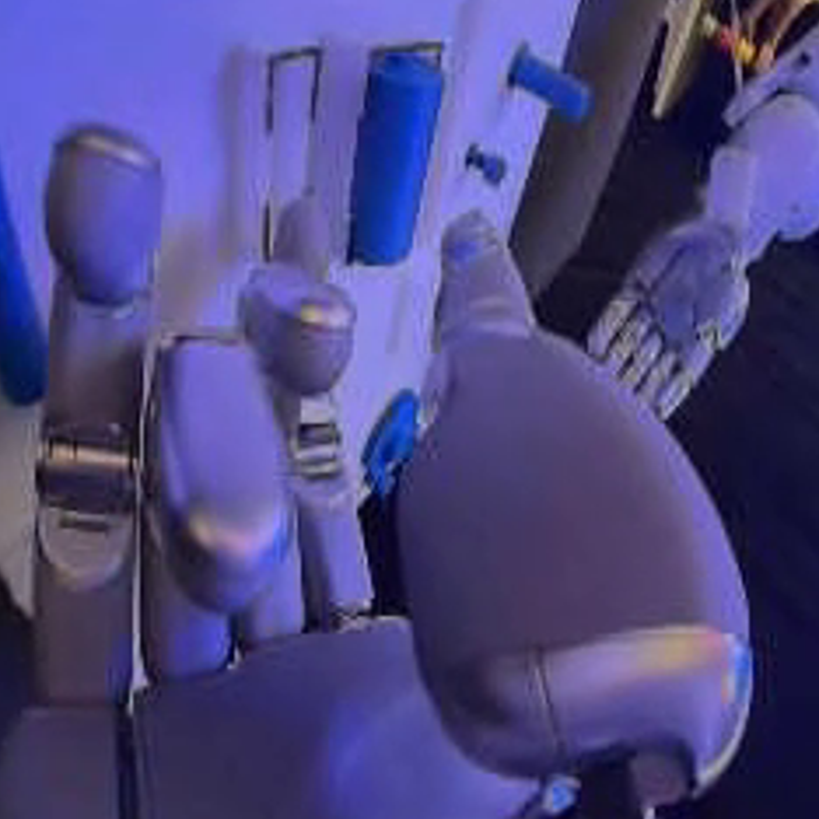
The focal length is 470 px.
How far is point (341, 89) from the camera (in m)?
0.14
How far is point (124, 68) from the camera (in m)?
0.10
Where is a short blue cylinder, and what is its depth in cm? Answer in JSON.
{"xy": [400, 110], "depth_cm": 14.4}
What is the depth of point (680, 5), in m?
1.17
